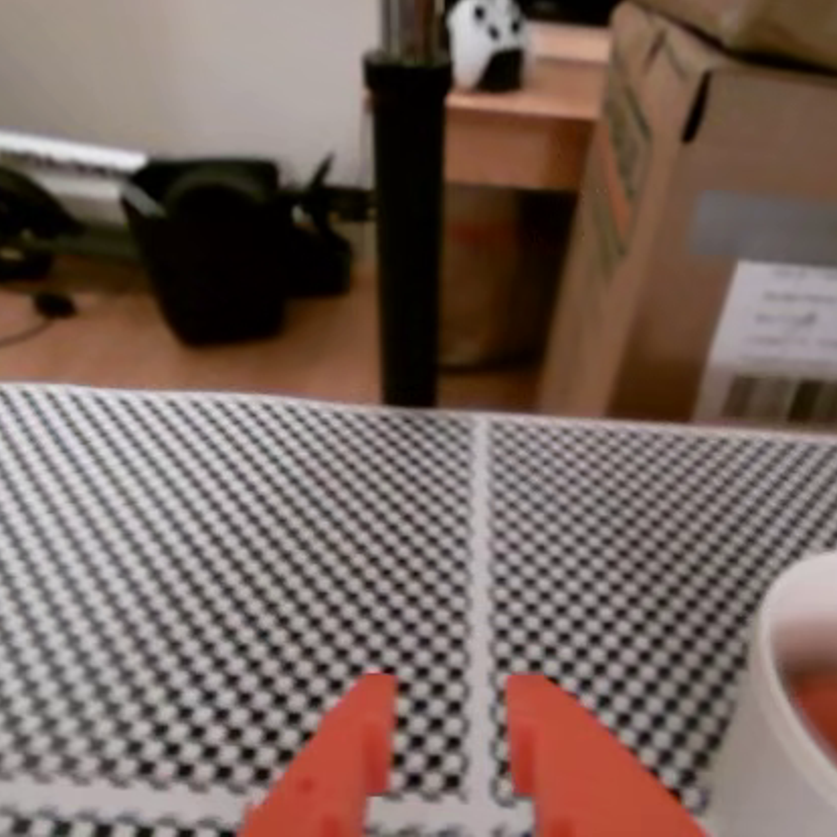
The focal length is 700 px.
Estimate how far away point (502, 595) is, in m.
0.306
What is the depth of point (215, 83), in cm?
103.8
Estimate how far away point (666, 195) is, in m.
0.454
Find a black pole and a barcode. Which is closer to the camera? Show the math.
Black pole: at (409, 73), depth ~ 29.0 cm
Barcode: at (759, 397), depth ~ 55.8 cm
Compare the depths: 29.0 < 55.8
Closer to the camera: black pole
